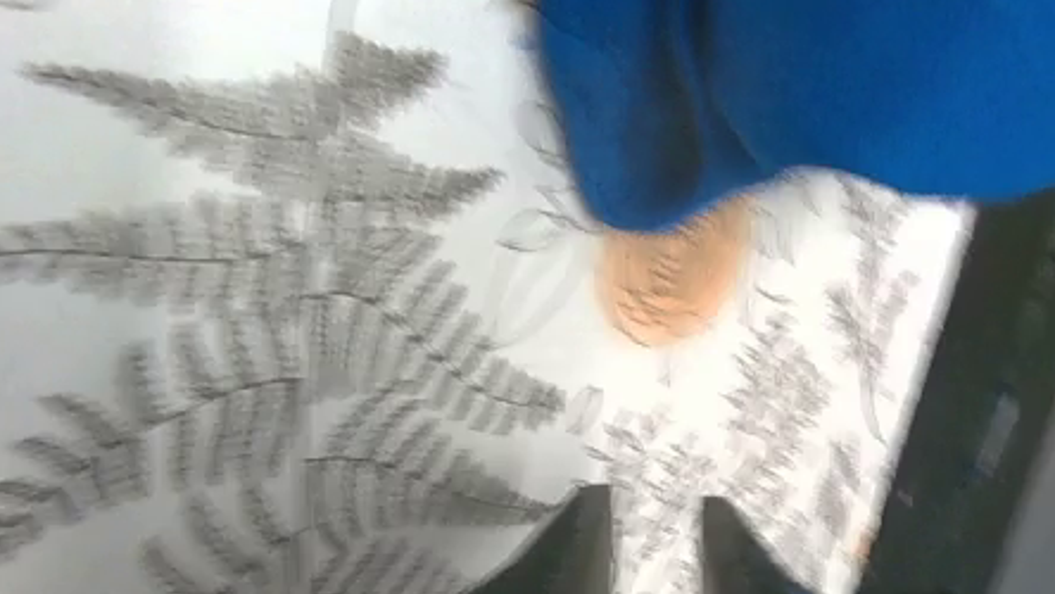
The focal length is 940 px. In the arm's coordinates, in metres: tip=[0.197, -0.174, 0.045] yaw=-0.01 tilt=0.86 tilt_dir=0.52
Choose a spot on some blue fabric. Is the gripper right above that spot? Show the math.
Blue fabric: pixel (899, 5)
Where the gripper would land: (533, 443)
Offset right in the picture ~ 0.026 m
Offset up in the picture ~ 0.074 m
Picture right, in the arm's axes = (cos(yaw), sin(yaw)) = (cos(-0.01), sin(-0.01)) = (1.000, -0.010)
Picture up, in the arm's axes = (-sin(yaw), cos(yaw)) = (0.010, 1.000)
Move = offset right * picture right + offset up * picture up = 0.026 * (1.000, -0.010) + 0.074 * (0.010, 1.000) = (0.027, 0.074) m
New position = tip + move = (0.197, -0.174) + (0.027, 0.074) = (0.224, -0.100) m
Length of the move = sqrt(0.027**2 + 0.074**2) = 0.079 m
Lined up (within 0.02 m)? 0.079 >= 0.02, so no
